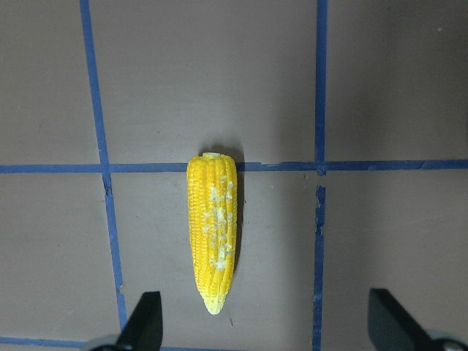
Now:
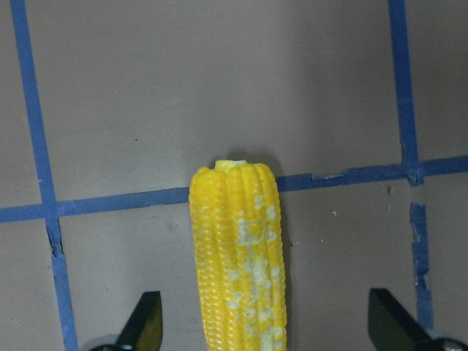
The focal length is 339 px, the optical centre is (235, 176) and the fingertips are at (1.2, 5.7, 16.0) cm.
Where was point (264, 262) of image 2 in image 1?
[223, 210]
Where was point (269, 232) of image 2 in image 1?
[227, 195]
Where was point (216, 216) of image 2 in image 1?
[199, 185]
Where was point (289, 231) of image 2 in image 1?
[245, 194]
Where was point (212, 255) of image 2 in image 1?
[196, 204]
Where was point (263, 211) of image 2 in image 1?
[225, 184]
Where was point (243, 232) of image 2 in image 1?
[213, 194]
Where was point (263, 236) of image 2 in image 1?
[224, 197]
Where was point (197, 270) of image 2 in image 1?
[188, 211]
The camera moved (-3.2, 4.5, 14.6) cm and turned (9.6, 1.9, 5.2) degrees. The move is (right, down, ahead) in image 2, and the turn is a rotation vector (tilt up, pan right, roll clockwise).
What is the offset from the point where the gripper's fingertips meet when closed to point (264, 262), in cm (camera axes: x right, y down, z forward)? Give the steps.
In image 1: (223, 210)
Lens distortion: small
Without the rotation = (223, 210) rotated by (-9.6, -1.9, -5.2) degrees = (217, 270)
Disparity in x = 217 - 264 = -47 px
Pixels from centre = 217 - 235 = -18 px
Depth = (focal length * move right - pixels from centre * move ahead) / disparity = (339 * (-3.2) - (-18) * 14.6) / (-47) = (-1084.8 - (-262.8)) / (-47) = -822 / (-47) = 17.5 cm
Right of the camera = (x - centre x) * depth / focal length = (264 - 235) * 17.5 / 339 = 1.5 cm
Down from the camera = (y - centre y) * depth / focal length = (262 - 176) * 17.5 / 339 = 4.4 cm
Offset = (right, down, depth) - fingertips = (1.5, 4.4, 17.5) - (1.2, 5.7, 16.0) = (0.3, -1.3, 1.5) cm
Between the fingers? no
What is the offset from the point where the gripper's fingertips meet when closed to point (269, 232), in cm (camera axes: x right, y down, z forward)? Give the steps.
In image 1: (227, 195)
Lens distortion: small
Without the rotation = (227, 195) rotated by (-9.6, -1.9, -5.2) degrees = (220, 254)
Disparity in x = 220 - 269 = -49 px
Pixels from centre = 220 - 235 = -15 px
Depth = (focal length * move right - pixels from centre * move ahead) / disparity = (339 * (-3.2) - (-15) * 14.6) / (-49) = (-1084.8 - (-219)) / (-49) = -865.8 / (-49) = 17.7 cm
Right of the camera = (x - centre x) * depth / focal length = (269 - 235) * 17.7 / 339 = 1.8 cm
Down from the camera = (y - centre y) * depth / focal length = (232 - 176) * 17.7 / 339 = 2.9 cm
Offset = (right, down, depth) - fingertips = (1.8, 2.9, 17.7) - (1.2, 5.7, 16.0) = (0.6, -2.8, 1.7) cm
Between the fingers? no
